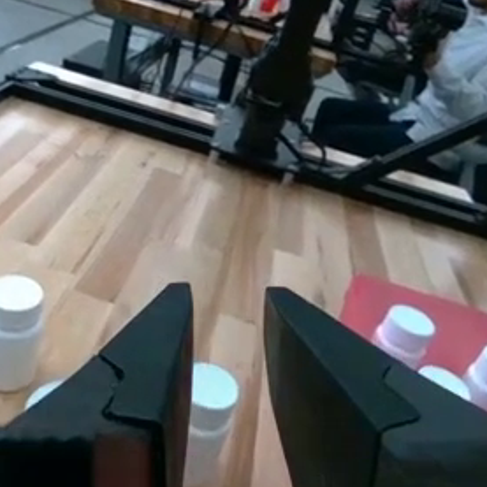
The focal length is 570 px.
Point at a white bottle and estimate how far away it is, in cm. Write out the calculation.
Pixel: (9, 343)
Edges: (6, 391), (14, 275)
Span in pixels = sqrt((14 - 6)**2 + (391 - 275)**2) = 116 px
Real span ~ 7.9 cm
Distance from the camera = focal length * real span / span in pixels = 570 * 7.9 / 116 = 38.8 cm
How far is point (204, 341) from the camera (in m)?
0.471
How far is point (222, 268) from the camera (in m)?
0.573
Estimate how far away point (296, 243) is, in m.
0.655
